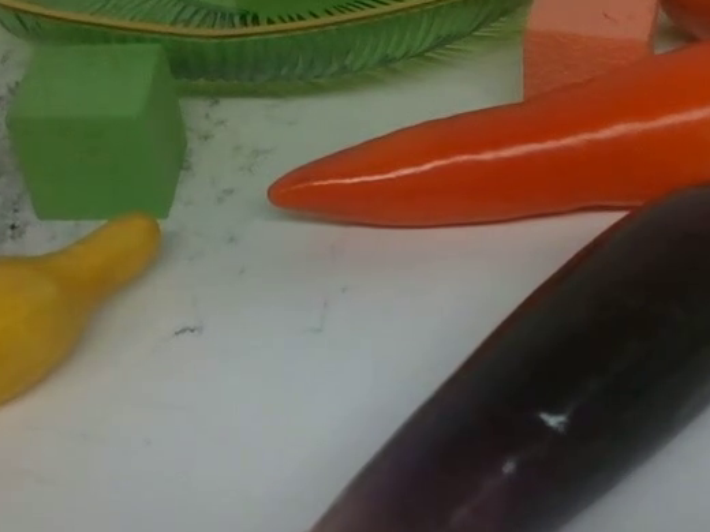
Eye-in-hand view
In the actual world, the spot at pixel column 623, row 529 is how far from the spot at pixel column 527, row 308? About 2.0 inches.
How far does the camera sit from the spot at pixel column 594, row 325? 9.7 inches.
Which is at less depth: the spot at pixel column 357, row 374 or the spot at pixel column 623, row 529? It's the spot at pixel column 623, row 529.
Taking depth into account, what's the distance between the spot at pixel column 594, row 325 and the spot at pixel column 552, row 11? Just about 4.7 inches.
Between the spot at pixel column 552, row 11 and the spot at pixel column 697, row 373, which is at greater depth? My answer is the spot at pixel column 552, row 11.
